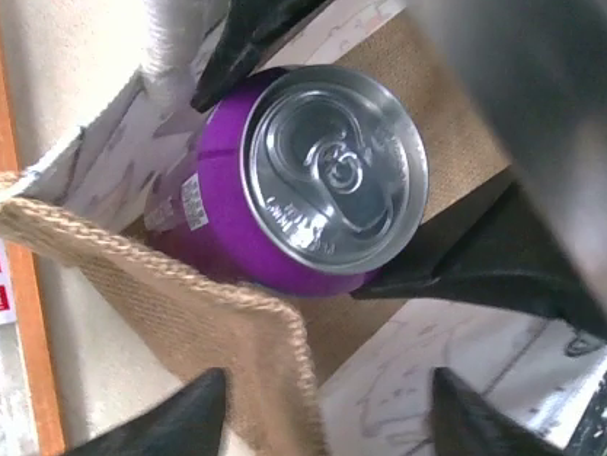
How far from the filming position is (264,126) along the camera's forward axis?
144 mm

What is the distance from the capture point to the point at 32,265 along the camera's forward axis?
0.748 ft

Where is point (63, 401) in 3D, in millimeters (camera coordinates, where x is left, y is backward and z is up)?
(104, -250, -75)

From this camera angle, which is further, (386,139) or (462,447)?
(386,139)

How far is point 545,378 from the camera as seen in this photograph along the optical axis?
0.143 metres

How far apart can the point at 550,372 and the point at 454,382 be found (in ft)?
0.131

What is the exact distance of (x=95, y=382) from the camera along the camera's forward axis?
25.4cm

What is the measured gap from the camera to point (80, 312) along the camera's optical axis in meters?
0.256

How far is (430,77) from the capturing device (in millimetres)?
306

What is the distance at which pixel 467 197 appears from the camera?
0.554 ft

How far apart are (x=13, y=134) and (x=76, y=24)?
6.7 centimetres

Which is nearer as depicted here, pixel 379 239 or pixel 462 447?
pixel 462 447

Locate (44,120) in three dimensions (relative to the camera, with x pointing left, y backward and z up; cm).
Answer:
(11.2, -26.3, 4.6)

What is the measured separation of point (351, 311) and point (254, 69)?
0.525 feet

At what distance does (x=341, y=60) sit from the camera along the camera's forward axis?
29.6 centimetres

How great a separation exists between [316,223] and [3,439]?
0.183 metres

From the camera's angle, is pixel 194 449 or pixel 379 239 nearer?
pixel 194 449

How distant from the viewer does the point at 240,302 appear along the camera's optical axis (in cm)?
11.8

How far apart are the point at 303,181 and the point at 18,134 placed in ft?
0.556

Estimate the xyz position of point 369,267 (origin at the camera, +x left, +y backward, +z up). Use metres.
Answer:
(-0.017, -0.148, -0.010)

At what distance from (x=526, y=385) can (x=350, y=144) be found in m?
0.081

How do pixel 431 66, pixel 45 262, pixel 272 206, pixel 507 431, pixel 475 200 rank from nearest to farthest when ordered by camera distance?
pixel 507 431
pixel 272 206
pixel 475 200
pixel 45 262
pixel 431 66

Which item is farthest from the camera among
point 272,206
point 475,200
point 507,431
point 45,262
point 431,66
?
point 431,66
